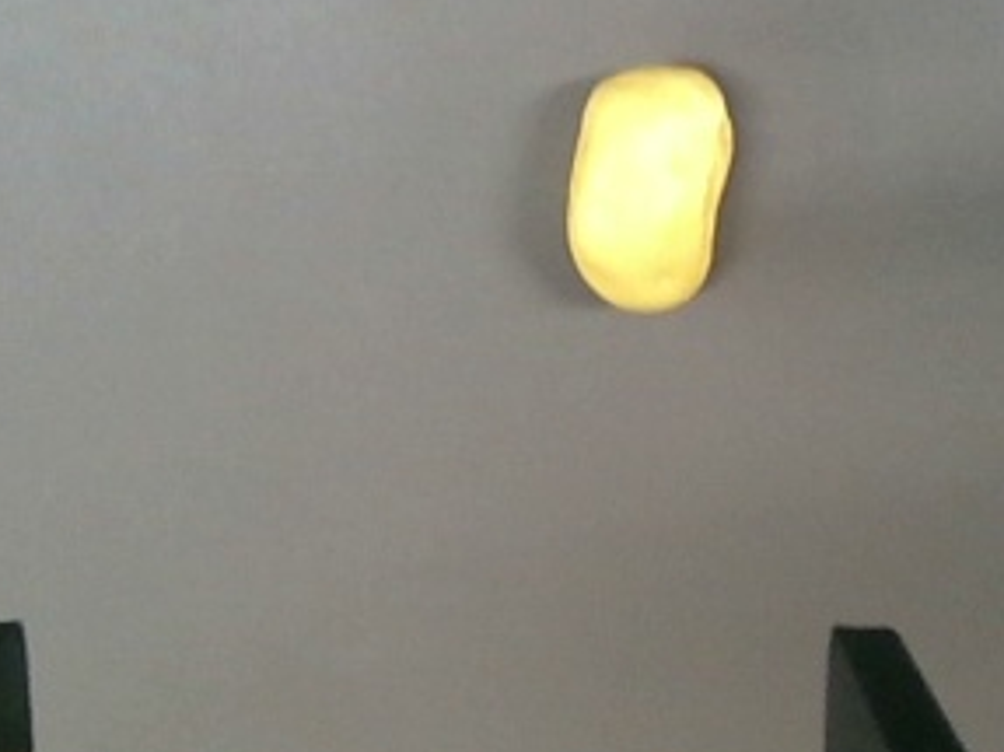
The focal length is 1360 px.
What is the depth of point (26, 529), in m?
0.565
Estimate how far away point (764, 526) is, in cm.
55.7
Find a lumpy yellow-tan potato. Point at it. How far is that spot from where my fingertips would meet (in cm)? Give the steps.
Where the fingertips would meet: pixel (429, 716), depth ≈ 16.4 cm
Lumpy yellow-tan potato: pixel (655, 120), depth ≈ 49.2 cm
Forward = object depth − fingertip depth = 49.2 − 16.4 = 32.8 cm
Right of the fingertips ≈ 6.1 cm
Down from the fingertips ≈ -9.2 cm
Straight-line distance = √(forward² + right² + down²) = √(32.8² + 6.1² + (-9.2)²) = 34.6 cm
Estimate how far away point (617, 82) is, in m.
0.504
